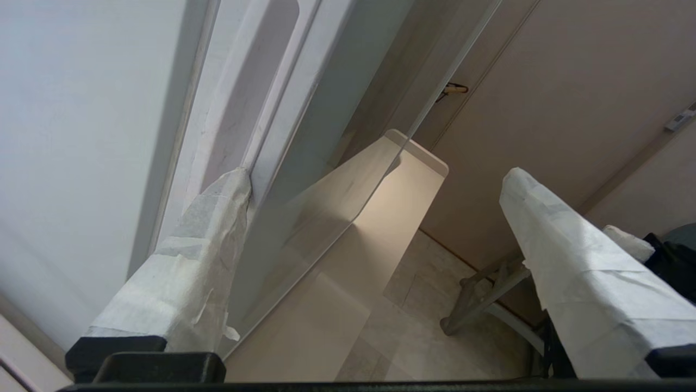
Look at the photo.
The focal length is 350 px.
How far does the camera sit from point (392, 355) (feet)?
Answer: 4.6ft
In terms of depth, which comes first from the camera: point (498, 40) or point (426, 272)?
Answer: Point (498, 40)
How far away does point (576, 124) sit from the point where this was shot (feet)?
Answer: 4.9ft
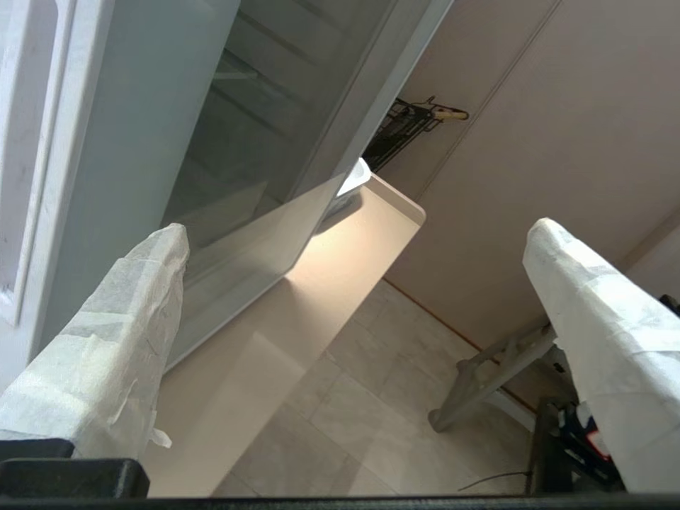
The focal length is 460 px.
How far does the camera sit from point (597, 32) (feet)?
Answer: 4.7ft
In terms of depth, which comes first from the camera: point (678, 171) or point (112, 85)?
Answer: Point (112, 85)
How far away does point (409, 441) sit from the point where this was shot (feet)?
Answer: 5.3ft
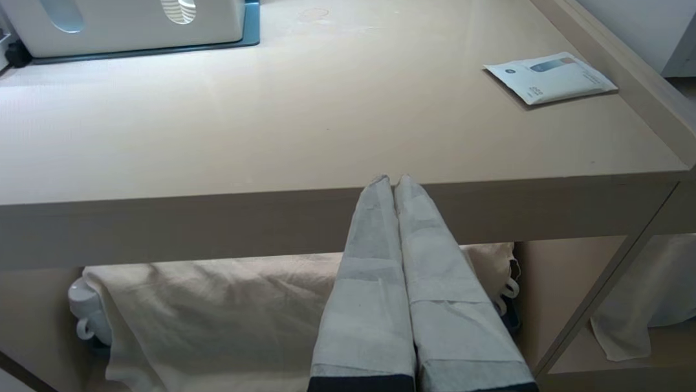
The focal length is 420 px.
How far does the camera sit from point (190, 385) (feet)?
Answer: 2.4ft
In terms of depth, which comes first from the camera: point (499, 156) or point (270, 22)?
Answer: Point (499, 156)
How far away does point (96, 270) sit from the point where this was shot (feet)?
Answer: 2.2ft
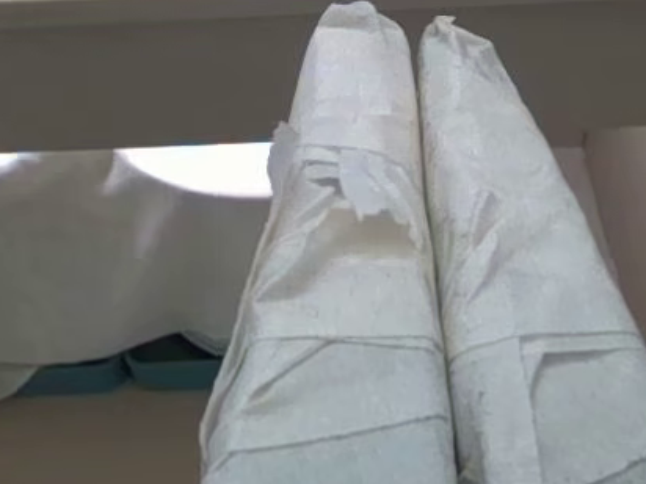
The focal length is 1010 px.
How far does the camera sit from point (8, 86) (feet)?
Answer: 1.5ft
How far away does point (105, 129) sit from the point where this was shot (feet)?
Answer: 1.6ft
